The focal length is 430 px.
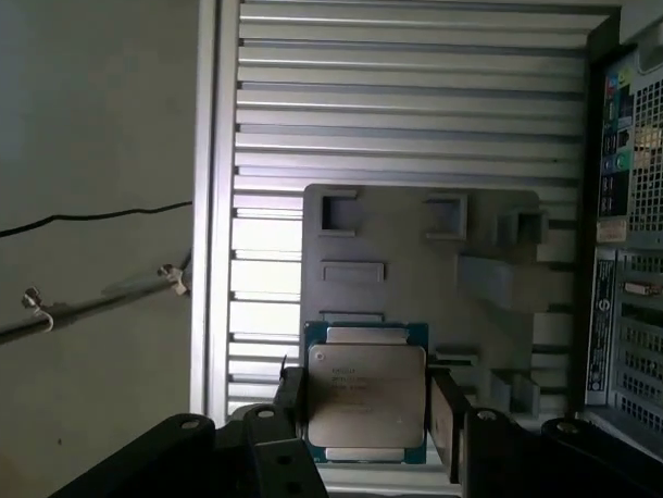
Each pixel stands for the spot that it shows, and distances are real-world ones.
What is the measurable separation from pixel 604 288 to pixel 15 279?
58.99 inches

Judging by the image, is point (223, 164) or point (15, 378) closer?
point (223, 164)

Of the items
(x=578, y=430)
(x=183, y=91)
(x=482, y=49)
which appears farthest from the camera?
(x=183, y=91)

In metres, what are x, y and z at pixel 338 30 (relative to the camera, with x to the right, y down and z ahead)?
(0.007, -0.203, 0.399)

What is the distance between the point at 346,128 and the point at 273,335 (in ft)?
0.679

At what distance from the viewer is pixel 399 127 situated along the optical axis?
40.1 centimetres

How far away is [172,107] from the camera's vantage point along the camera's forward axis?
4.126 feet

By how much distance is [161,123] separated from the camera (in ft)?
4.135

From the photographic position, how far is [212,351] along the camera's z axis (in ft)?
1.358

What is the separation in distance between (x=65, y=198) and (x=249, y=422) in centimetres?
140.6

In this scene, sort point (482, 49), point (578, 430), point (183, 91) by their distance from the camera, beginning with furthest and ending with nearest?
1. point (183, 91)
2. point (482, 49)
3. point (578, 430)

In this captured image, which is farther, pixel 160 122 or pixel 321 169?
pixel 160 122

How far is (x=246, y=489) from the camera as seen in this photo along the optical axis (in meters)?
0.105

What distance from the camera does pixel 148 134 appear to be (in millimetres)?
1263

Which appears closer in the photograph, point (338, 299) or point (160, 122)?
point (338, 299)

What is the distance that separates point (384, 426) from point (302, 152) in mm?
297

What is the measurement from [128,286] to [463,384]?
1.137 m

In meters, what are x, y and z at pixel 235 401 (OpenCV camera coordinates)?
(-0.093, 0.148, 0.413)

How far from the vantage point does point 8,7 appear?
49.67 inches

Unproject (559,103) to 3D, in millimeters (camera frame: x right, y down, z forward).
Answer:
(211, -134, 395)

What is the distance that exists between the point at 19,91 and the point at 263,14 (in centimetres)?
124.6

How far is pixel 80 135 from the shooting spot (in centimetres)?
126.7

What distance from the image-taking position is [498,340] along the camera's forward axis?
0.399 meters
